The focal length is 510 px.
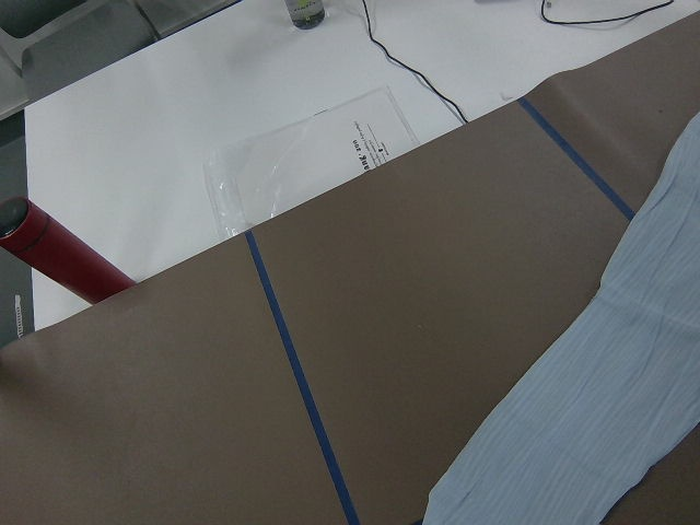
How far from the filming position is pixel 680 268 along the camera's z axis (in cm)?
51.2

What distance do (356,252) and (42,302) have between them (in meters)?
0.556

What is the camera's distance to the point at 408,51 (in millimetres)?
921

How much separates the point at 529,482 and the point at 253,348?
31.5cm

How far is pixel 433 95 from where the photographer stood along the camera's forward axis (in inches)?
33.61

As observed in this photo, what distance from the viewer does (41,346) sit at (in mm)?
652

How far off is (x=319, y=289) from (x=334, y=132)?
365 mm

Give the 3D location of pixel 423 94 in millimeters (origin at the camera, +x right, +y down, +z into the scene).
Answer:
(124, -289, 860)

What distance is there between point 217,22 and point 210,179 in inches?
17.73

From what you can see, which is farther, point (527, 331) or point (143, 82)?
point (143, 82)

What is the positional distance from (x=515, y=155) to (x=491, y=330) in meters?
0.234

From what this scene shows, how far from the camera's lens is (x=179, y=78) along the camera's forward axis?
3.416ft

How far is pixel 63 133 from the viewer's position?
103.9 centimetres

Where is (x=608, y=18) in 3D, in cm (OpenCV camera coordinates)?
(43.3, -41.6, 85.0)

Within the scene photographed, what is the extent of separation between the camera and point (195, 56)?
1064 millimetres

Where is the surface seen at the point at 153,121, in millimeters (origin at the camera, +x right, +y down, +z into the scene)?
(-383, -280, 990)

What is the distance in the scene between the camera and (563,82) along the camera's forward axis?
0.664 m

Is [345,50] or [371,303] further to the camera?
[345,50]

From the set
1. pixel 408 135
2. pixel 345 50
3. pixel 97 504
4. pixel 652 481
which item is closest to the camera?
pixel 652 481

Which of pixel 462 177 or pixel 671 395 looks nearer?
pixel 671 395

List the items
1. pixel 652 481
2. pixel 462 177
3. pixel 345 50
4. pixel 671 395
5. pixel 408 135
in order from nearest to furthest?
pixel 652 481 < pixel 671 395 < pixel 462 177 < pixel 408 135 < pixel 345 50

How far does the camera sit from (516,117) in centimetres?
65.6

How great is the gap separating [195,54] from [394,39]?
1.399 feet
